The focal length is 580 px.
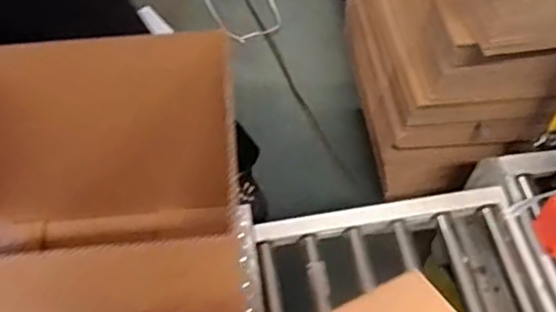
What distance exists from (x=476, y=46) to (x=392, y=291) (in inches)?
19.48

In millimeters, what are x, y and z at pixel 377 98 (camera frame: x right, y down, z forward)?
(213, -125, 1267)

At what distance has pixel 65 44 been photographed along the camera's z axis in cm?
64.3

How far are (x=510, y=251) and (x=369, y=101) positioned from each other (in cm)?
48.5

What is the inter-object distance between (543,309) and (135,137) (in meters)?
0.63

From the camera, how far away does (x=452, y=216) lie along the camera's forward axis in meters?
0.95

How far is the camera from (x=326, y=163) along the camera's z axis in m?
1.60

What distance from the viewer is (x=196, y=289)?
1.952 feet

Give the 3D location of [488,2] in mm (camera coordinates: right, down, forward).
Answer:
(319, -235, 894)

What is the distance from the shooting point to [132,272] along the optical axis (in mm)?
546

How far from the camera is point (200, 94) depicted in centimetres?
73.9

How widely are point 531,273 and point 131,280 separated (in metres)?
0.63

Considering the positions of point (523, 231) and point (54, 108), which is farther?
point (523, 231)

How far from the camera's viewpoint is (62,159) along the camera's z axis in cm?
83.8

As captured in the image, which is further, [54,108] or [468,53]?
[468,53]

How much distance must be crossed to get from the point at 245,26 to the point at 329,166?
23.21 inches

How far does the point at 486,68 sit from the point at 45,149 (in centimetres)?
72.0

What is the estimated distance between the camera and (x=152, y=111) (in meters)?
0.75

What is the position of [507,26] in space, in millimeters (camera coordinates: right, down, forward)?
(342, -196, 882)

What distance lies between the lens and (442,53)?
102.4cm
